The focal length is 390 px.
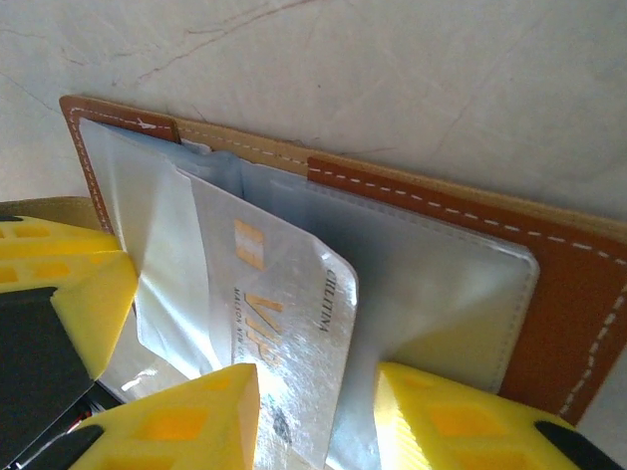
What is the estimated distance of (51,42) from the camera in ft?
0.40

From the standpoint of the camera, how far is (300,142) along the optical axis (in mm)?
84

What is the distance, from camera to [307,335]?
9.4 centimetres

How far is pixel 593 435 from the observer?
0.07 metres

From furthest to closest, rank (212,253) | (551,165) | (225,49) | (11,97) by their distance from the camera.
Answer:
(11,97), (212,253), (225,49), (551,165)

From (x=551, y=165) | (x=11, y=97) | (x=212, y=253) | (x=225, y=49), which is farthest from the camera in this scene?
(x=11, y=97)

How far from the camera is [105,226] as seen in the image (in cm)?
15.2

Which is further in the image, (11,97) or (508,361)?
(11,97)

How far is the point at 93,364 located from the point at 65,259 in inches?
1.36

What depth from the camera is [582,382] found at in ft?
0.22

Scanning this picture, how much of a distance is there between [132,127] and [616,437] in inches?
5.32

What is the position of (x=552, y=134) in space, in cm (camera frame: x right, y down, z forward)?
(3.4, -1.4, 5.6)

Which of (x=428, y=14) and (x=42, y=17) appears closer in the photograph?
(x=428, y=14)

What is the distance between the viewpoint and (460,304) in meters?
0.07

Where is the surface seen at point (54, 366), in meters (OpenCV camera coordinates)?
(-0.074, 0.038, 0.111)

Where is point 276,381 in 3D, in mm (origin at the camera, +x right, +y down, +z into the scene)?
(-11, 42, 111)

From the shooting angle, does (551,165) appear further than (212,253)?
No

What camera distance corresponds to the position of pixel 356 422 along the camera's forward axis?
0.353 ft

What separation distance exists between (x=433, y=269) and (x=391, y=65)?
0.04m

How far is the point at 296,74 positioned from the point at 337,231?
0.107 ft

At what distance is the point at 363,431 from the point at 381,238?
6.2 cm

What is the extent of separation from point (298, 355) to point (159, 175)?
6.2 centimetres

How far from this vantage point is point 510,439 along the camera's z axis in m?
0.06
